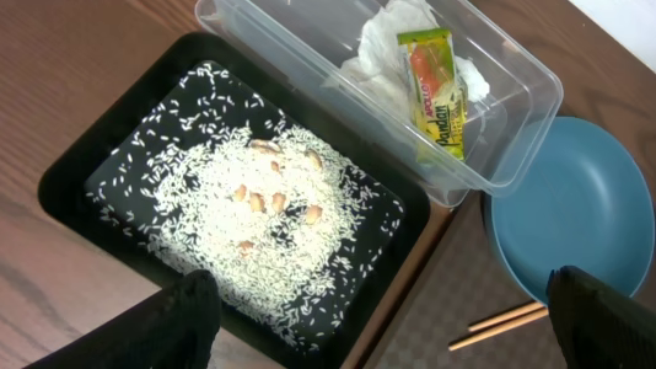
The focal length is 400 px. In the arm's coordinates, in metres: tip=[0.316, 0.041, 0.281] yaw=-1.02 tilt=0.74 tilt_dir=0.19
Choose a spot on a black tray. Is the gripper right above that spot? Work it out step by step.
Black tray: pixel (87, 166)
Spot straight below the gripper: (282, 252)
Gap right in the image ≈ -0.165 m
Gap up in the image ≈ 0.068 m
Image right, in the arm's axes = (cos(yaw), sin(yaw)) = (cos(-1.02), sin(-1.02)) = (0.523, -0.852)
Image up, in the arm's axes = (-sin(yaw), cos(yaw)) = (0.852, 0.523)
Move = gap right × image right + gap up × image up = -0.165 × (0.523, -0.852) + 0.068 × (0.852, 0.523) = (-0.028, 0.176) m
Goal = tip + move = (0.316, 0.041) + (-0.028, 0.176) = (0.288, 0.217) m
Length of the move = √((-0.028)² + 0.176²) = 0.178 m
Lined up (within 0.02 m)? 0.178 ≥ 0.02, so no
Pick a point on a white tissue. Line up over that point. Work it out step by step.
White tissue: pixel (374, 71)
Spot straight below the gripper: (282, 252)
Gap right in the image ≈ 0.077 m
Gap up in the image ≈ 0.178 m
Image right, in the arm's axes = (cos(yaw), sin(yaw)) = (cos(-1.02), sin(-1.02)) = (0.523, -0.852)
Image up, in the arm's axes = (-sin(yaw), cos(yaw)) = (0.852, 0.523)
Move = gap right × image right + gap up × image up = 0.077 × (0.523, -0.852) + 0.178 × (0.852, 0.523) = (0.192, 0.027) m
Goal = tip + move = (0.316, 0.041) + (0.192, 0.027) = (0.508, 0.068) m
Length of the move = √(0.192² + 0.027²) = 0.194 m
Lined up before moving (within 0.02 m)? 0.194 ≥ 0.02, so no
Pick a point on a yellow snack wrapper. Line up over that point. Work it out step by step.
Yellow snack wrapper: pixel (425, 44)
Spot straight below the gripper: (282, 252)
Gap right in the image ≈ 0.119 m
Gap up in the image ≈ 0.198 m
Image right, in the arm's axes = (cos(yaw), sin(yaw)) = (cos(-1.02), sin(-1.02)) = (0.523, -0.852)
Image up, in the arm's axes = (-sin(yaw), cos(yaw)) = (0.852, 0.523)
Move = gap right × image right + gap up × image up = 0.119 × (0.523, -0.852) + 0.198 × (0.852, 0.523) = (0.231, 0.002) m
Goal = tip + move = (0.316, 0.041) + (0.231, 0.002) = (0.547, 0.043) m
Length of the move = √(0.231² + 0.002²) = 0.231 m
Lined up before moving (within 0.02 m)? 0.231 ≥ 0.02, so no
